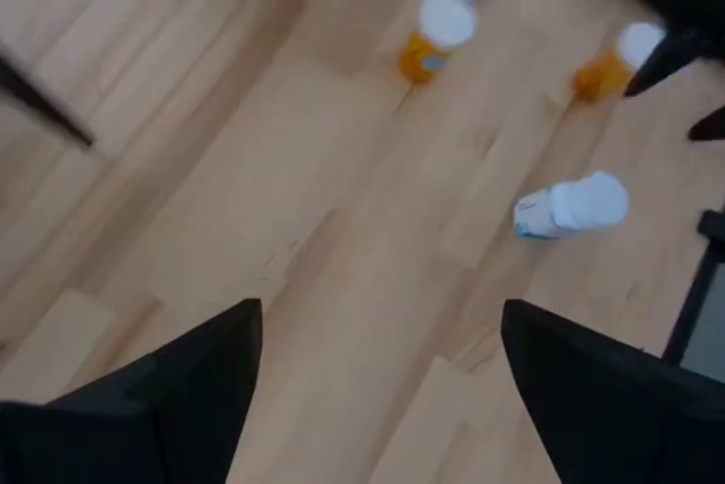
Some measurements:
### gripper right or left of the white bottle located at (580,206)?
Left.

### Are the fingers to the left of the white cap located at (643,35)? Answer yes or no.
Yes.

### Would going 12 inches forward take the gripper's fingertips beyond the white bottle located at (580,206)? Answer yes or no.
Yes.

